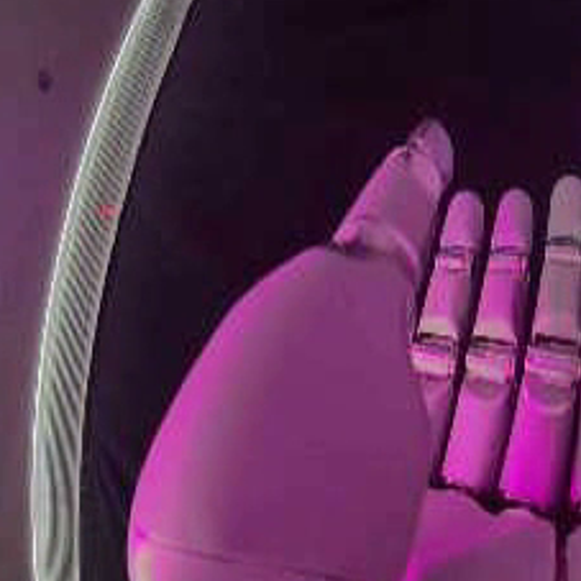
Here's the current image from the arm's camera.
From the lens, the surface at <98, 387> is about one hundred twenty-six centimetres away.
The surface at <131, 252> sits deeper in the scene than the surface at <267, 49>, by twenty-three centimetres.
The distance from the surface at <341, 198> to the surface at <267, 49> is fifty-six centimetres.
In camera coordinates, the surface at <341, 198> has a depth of seventy-five centimetres.
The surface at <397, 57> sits seventy-four centimetres from the camera.
